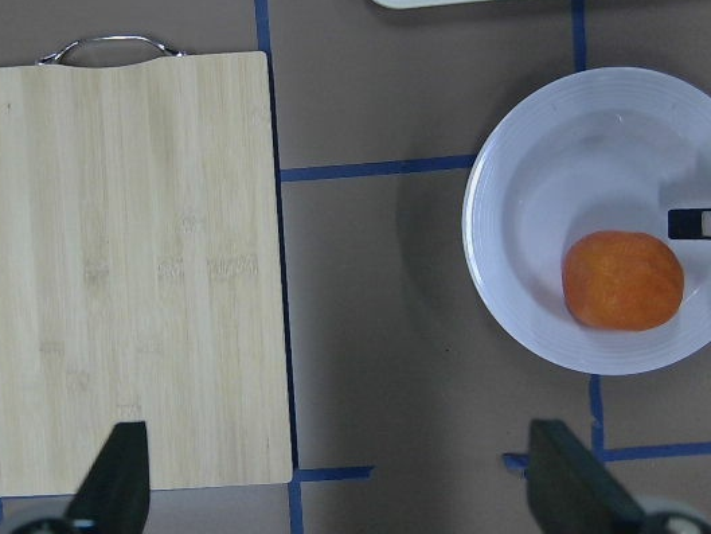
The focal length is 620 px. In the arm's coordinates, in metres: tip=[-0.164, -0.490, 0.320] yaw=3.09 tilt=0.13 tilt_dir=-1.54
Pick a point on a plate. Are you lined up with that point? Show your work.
Plate: pixel (605, 149)
Where the gripper would land: (309, 292)
Gap right in the image ≈ 0.224 m
Gap up in the image ≈ 0.105 m
Image right, in the arm's axes = (cos(yaw), sin(yaw)) = (cos(3.09), sin(3.09)) = (-0.999, 0.052)
Image up, in the arm's axes = (-sin(yaw), cos(yaw)) = (-0.052, -0.999)
Move = gap right × image right + gap up × image up = 0.224 × (-0.999, 0.052) + 0.105 × (-0.052, -0.999) = (-0.229, -0.093) m
Goal = tip + move = (-0.164, -0.490) + (-0.229, -0.093) = (-0.393, -0.583) m
Length of the move = √((-0.229)² + (-0.093)²) = 0.247 m
Lined up (within 0.02 m)? 0.247 ≥ 0.02, so no
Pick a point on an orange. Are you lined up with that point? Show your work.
Orange: pixel (622, 277)
Where the gripper would land: (309, 292)
Gap right in the image ≈ 0.208 m
Gap up in the image ≈ 0.014 m
Image right, in the arm's axes = (cos(yaw), sin(yaw)) = (cos(3.09), sin(3.09)) = (-0.999, 0.052)
Image up, in the arm's axes = (-sin(yaw), cos(yaw)) = (-0.052, -0.999)
Move = gap right × image right + gap up × image up = 0.208 × (-0.999, 0.052) + 0.014 × (-0.052, -0.999) = (-0.209, -0.003) m
Goal = tip + move = (-0.164, -0.490) + (-0.209, -0.003) = (-0.373, -0.493) m
Length of the move = √((-0.209)² + (-0.003)²) = 0.209 m
Lined up (within 0.02 m)? 0.209 ≥ 0.02, so no
